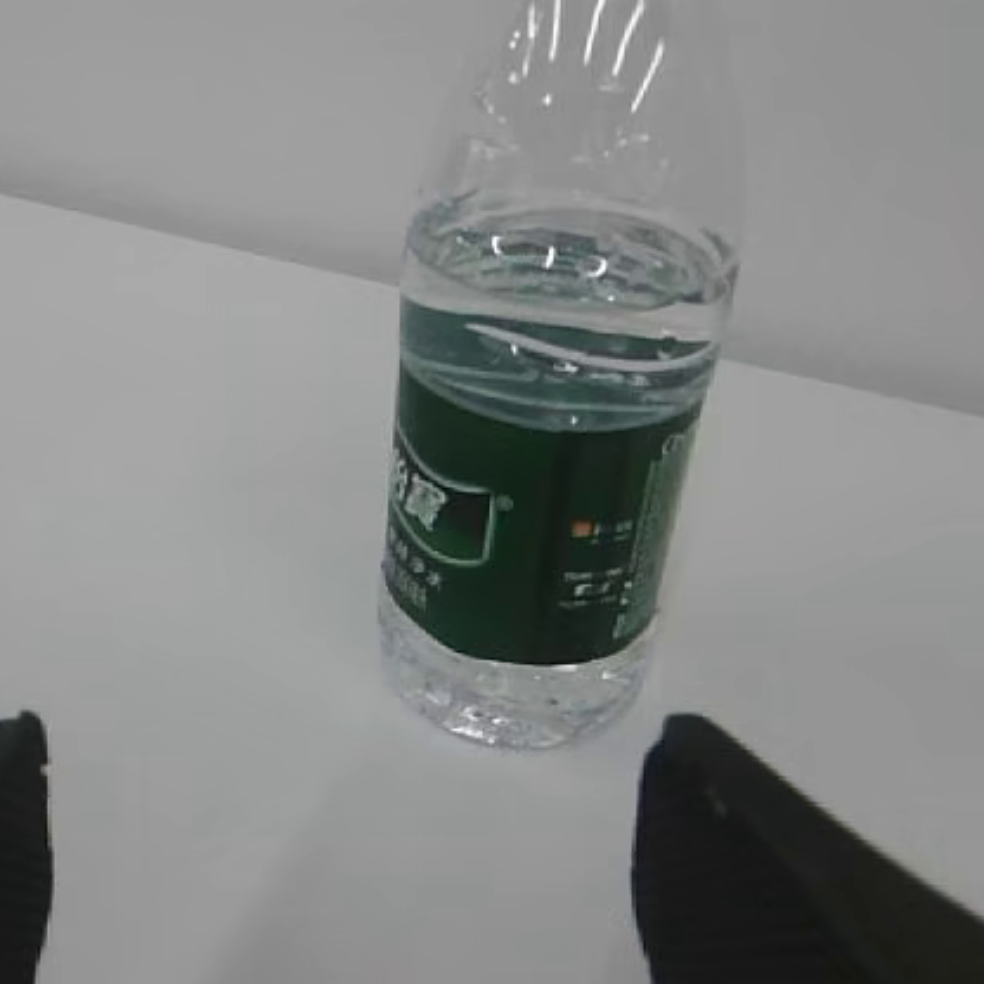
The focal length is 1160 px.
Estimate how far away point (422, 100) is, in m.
0.438
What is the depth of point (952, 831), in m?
0.234
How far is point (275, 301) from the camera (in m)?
0.440
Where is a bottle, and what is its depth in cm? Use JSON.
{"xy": [575, 225], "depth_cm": 19.4}
